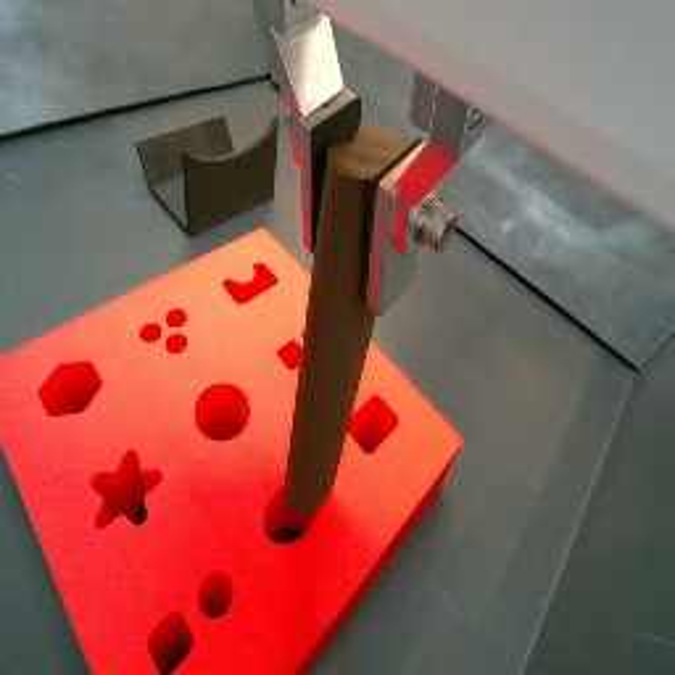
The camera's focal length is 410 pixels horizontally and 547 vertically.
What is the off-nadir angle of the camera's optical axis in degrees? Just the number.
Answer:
47
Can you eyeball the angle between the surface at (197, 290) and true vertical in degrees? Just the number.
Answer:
89
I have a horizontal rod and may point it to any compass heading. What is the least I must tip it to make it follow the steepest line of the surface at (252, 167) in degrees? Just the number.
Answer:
89
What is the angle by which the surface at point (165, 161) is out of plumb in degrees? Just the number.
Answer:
29
